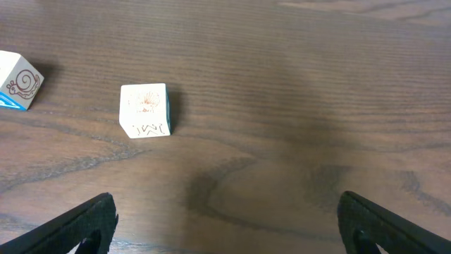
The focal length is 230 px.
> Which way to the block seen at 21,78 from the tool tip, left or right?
left
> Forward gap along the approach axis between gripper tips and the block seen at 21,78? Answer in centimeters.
roughly 9 centimetres
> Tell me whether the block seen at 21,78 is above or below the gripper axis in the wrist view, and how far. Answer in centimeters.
up 4 centimetres
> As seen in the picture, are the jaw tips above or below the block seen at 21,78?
below
